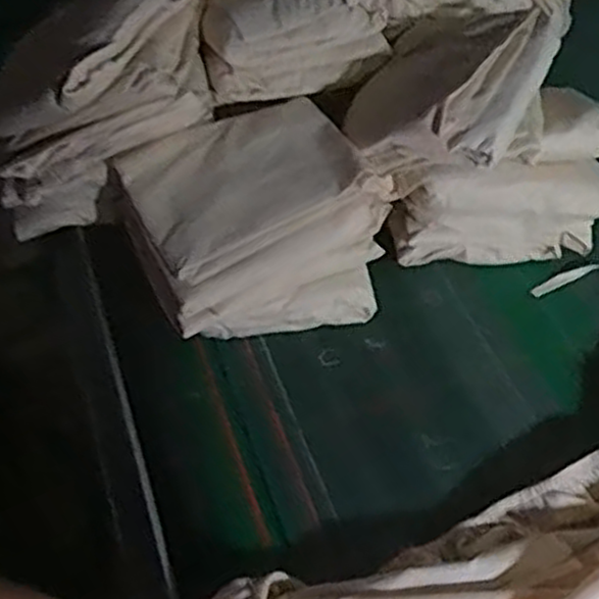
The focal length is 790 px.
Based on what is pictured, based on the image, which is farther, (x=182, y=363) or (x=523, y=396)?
(x=182, y=363)

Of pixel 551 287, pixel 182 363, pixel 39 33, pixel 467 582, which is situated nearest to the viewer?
pixel 467 582

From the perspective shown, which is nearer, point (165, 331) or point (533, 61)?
point (533, 61)

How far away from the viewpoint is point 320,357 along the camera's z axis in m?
0.816

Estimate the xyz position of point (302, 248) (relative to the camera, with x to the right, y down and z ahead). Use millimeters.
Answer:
(3, -52, 795)

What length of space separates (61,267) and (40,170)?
2.557 ft

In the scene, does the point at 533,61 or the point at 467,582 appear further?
the point at 533,61

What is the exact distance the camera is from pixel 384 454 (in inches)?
30.17

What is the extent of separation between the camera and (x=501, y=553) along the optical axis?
2.067 ft

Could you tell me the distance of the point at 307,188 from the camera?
811mm

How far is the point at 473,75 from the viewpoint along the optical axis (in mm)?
775

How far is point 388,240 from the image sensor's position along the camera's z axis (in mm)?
866

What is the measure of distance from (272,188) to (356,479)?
305mm

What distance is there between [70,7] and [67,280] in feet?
2.583

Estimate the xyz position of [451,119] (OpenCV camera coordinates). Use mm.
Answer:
(147, -174, 752)

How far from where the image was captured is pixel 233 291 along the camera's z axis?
2.572 feet

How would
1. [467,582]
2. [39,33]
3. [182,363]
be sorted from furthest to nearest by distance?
[182,363] > [39,33] > [467,582]

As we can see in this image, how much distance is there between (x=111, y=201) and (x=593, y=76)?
755 mm

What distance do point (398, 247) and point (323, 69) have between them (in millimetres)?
222

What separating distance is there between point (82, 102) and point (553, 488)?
1.951 ft

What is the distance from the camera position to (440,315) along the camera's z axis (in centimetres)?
83.8

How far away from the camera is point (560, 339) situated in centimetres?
83.0

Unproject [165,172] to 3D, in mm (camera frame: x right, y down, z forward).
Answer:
(-142, -135, 842)
